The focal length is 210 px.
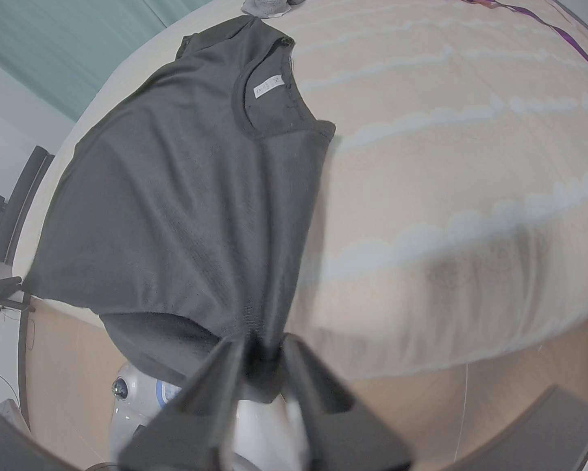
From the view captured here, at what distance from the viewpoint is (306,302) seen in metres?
0.111

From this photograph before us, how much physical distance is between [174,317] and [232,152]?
0.156 metres

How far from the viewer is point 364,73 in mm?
152

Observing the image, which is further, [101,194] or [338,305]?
[101,194]

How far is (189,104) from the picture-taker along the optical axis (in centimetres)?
24.8

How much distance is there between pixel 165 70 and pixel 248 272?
1.364 feet

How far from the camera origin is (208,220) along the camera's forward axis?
0.519ft

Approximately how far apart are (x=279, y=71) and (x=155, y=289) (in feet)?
0.800

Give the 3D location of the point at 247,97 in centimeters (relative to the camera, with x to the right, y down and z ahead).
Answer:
(-4.4, -14.3, 19.0)

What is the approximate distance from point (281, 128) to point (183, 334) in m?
0.191

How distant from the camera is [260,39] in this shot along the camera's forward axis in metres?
0.217

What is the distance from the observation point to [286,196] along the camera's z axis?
0.146 metres

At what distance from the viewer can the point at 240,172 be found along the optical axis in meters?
0.169

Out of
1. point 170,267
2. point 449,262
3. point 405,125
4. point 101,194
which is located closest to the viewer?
point 449,262

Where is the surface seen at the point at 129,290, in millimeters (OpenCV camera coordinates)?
(-156, 56, 162)

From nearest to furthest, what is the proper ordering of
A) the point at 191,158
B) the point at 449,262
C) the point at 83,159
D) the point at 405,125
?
the point at 449,262 < the point at 405,125 < the point at 191,158 < the point at 83,159

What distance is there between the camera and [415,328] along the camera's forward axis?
97mm

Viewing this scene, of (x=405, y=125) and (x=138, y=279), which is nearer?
(x=405, y=125)

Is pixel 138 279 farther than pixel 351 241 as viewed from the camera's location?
Yes

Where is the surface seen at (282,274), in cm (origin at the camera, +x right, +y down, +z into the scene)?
(-0.7, 2.4, 12.8)

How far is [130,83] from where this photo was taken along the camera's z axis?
39.9cm

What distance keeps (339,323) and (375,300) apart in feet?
0.072

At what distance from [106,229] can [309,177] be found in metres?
0.257
